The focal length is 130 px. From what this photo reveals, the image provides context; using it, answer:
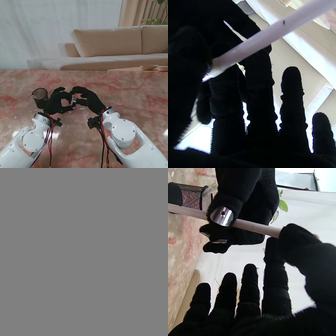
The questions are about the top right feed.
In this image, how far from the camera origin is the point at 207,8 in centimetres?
13.3

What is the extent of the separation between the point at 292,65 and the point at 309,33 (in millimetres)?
144

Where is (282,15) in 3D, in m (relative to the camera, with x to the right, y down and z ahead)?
(0.145, -0.322, 0.595)

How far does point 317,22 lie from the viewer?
1.672 ft

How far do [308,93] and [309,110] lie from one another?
6.5 cm

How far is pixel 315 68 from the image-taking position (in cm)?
48.0

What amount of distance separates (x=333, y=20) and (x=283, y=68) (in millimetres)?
239

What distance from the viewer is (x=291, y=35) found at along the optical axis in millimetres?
535

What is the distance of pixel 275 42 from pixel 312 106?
1.075ft

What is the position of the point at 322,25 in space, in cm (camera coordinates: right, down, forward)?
(28.3, -23.5, 50.0)

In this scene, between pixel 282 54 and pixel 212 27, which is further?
pixel 282 54

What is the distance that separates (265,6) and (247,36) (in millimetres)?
624

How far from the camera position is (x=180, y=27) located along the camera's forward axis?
0.129 m

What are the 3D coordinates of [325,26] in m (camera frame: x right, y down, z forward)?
(0.291, -0.229, 0.492)

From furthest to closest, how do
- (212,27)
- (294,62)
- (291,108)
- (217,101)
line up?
(294,62) → (212,27) → (291,108) → (217,101)

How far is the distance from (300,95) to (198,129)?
721mm

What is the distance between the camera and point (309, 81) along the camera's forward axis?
48.4 centimetres

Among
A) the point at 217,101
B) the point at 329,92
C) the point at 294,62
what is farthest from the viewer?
the point at 294,62

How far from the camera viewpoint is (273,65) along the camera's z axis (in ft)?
1.868

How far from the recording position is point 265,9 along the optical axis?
0.656m

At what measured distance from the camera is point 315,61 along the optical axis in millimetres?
475

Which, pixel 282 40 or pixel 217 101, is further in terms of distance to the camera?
pixel 282 40

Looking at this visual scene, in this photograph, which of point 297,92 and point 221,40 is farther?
point 221,40
